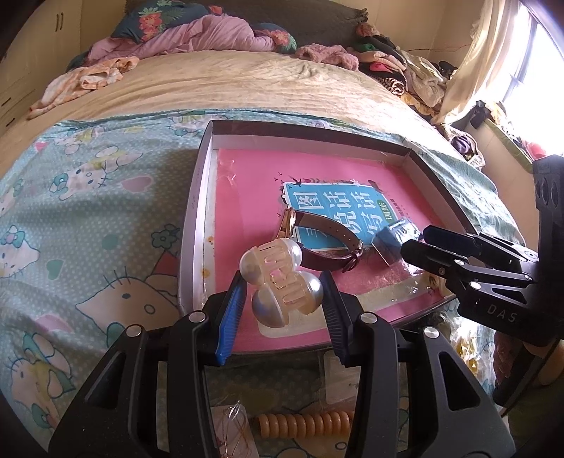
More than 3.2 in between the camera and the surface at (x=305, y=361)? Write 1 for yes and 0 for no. 1
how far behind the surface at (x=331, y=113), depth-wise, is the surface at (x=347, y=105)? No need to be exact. 4 in
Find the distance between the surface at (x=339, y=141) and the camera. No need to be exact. 10 in
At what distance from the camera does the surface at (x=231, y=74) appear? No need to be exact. 20 in
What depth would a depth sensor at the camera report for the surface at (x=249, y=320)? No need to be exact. 5 in
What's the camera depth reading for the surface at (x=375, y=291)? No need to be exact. 6 in
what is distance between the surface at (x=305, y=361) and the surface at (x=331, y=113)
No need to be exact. 17 in
